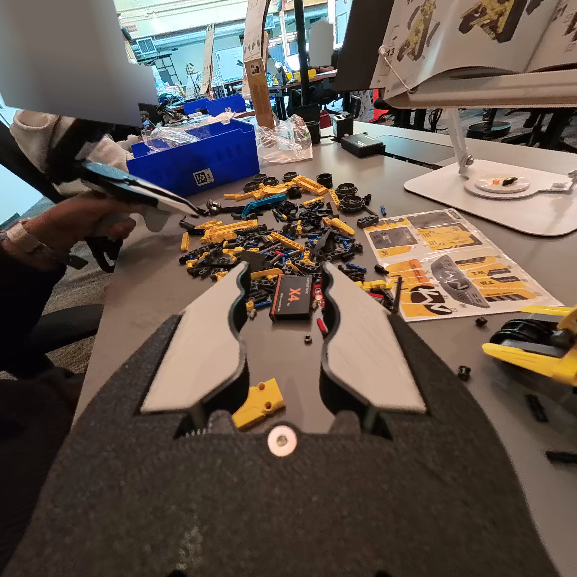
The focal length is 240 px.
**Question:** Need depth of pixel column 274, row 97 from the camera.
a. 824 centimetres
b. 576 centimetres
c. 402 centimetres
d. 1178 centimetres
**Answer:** c

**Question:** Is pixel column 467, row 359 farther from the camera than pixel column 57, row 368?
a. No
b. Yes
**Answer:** a

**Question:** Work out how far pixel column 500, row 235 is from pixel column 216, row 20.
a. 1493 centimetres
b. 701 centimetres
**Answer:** b

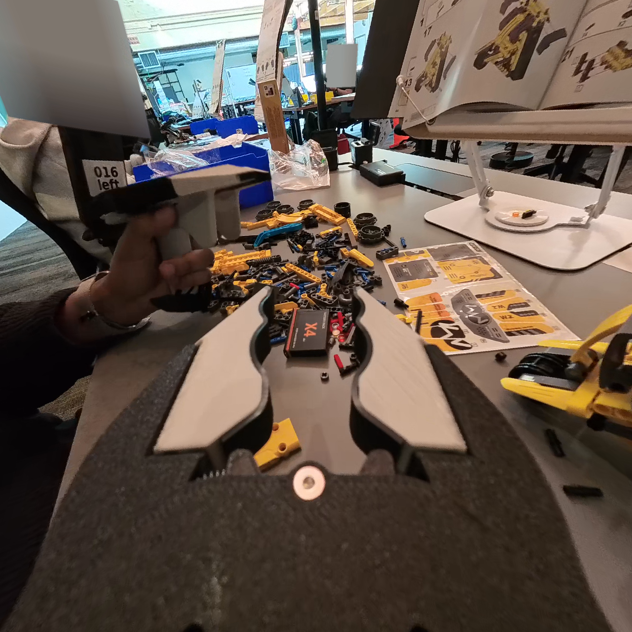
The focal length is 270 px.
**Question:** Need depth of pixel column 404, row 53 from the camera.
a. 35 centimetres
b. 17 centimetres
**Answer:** a

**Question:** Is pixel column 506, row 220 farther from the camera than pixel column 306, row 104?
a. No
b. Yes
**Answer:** a

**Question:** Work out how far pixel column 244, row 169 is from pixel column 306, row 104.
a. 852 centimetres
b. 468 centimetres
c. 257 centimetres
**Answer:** b

